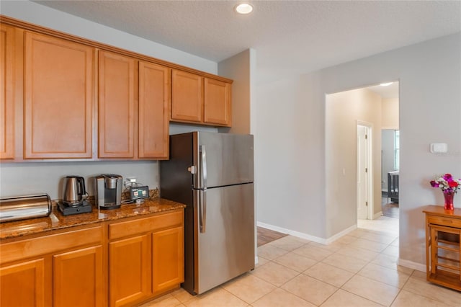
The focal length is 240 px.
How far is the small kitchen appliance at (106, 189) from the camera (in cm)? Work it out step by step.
Endpoints: (108, 174), (108, 208)
Real size ≈ 33.0 cm
Size in pixels = 208 - 174 = 34 px
Depth = focal length × real size / size in pixels = 240 × 33.0 / 34 = 232.9 cm
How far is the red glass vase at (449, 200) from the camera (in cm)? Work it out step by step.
Endpoints: (449, 191), (448, 210)
Real size ≈ 19.6 cm
Size in pixels = √((449 - 448)² + (210 - 191)²) = 19 px
Depth = focal length × real size / size in pixels = 240 × 19.6 / 19 = 247.6 cm
